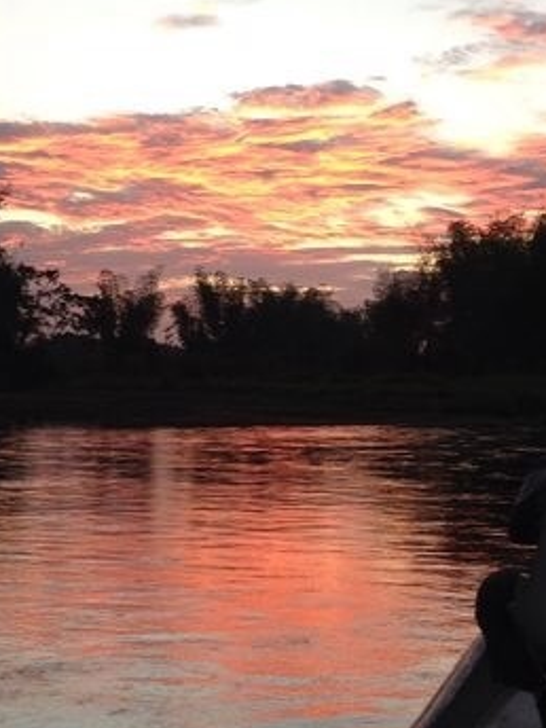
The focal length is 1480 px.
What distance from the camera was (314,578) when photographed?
17.5m

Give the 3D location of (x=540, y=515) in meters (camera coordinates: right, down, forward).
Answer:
(1.10, 0.62, 6.11)

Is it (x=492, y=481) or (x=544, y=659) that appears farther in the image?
(x=492, y=481)

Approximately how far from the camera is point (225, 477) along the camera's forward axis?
3402 cm

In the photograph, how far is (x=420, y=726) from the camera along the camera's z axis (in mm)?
6386

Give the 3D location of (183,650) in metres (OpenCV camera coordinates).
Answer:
(-0.77, 2.46, 12.88)

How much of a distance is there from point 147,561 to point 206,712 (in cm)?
823

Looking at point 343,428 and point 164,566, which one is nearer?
point 164,566

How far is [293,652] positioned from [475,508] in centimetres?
1400

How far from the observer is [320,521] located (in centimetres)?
2388

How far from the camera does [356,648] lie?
43.1 ft

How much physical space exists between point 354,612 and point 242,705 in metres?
4.38

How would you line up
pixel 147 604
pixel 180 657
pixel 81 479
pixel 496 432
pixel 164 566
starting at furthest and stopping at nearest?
pixel 496 432, pixel 81 479, pixel 164 566, pixel 147 604, pixel 180 657

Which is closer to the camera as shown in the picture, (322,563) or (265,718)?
(265,718)

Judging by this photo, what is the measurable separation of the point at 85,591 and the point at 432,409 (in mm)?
64573

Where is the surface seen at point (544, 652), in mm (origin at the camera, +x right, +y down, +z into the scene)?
(1132, 1201, 6235)

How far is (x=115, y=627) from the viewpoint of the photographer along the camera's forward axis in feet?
45.9

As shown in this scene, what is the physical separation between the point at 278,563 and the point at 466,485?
1355cm

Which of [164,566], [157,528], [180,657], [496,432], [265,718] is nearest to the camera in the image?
[265,718]

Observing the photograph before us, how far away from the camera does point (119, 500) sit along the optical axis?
1085 inches

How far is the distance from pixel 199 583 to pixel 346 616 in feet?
8.80

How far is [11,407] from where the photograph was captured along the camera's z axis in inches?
2777

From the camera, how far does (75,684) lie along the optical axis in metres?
11.4
